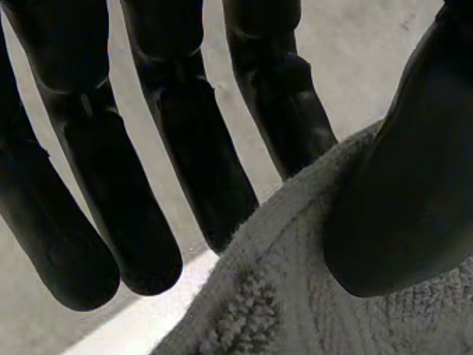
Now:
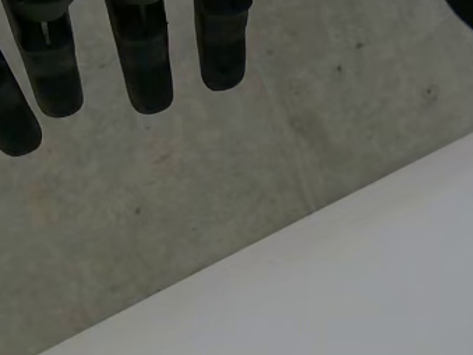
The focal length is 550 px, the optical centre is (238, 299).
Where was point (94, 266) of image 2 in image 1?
[8, 324]
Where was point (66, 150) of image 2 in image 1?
out of view
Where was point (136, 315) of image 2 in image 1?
out of view
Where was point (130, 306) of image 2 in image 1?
out of view
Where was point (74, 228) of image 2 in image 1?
out of view
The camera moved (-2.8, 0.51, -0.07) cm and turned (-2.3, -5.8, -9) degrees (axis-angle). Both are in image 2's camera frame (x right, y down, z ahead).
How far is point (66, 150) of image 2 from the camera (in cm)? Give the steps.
In image 1: out of view, so can't triangulate
Estimated depth ≈ 61.4 cm
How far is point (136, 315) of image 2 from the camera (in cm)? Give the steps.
In image 1: out of view, so can't triangulate
Estimated depth ≈ 62.5 cm
